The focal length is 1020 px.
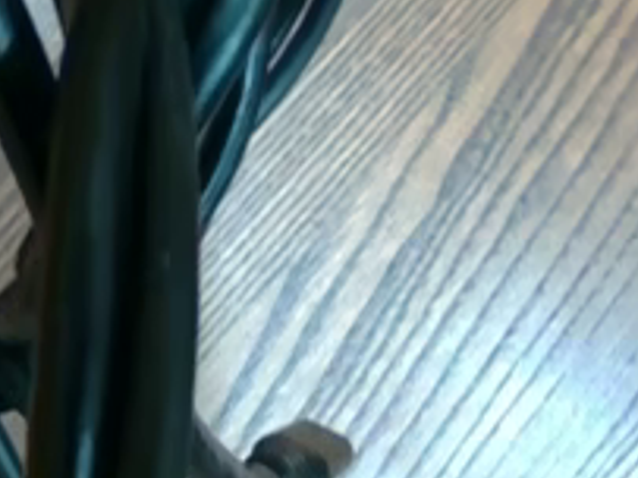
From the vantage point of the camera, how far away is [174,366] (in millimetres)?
71

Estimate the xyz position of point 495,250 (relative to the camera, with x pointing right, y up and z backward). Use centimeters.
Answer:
(5.0, -0.3, -31.6)

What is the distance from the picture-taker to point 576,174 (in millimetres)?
321

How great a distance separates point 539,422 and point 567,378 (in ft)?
0.05

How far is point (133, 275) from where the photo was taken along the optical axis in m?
0.07

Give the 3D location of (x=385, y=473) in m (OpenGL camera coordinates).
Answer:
(0.018, -0.069, -0.315)

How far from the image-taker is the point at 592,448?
33.4 cm

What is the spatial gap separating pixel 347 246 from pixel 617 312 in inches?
3.44

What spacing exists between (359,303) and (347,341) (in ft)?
0.04

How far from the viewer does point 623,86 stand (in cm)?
32.2

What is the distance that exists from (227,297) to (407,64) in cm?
8.4

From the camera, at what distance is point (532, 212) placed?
319 mm

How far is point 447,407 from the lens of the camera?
31.8 cm

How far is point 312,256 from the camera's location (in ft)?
0.98

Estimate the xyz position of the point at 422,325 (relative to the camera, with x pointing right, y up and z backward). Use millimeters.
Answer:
(29, -25, -313)

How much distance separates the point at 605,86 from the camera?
0.32m
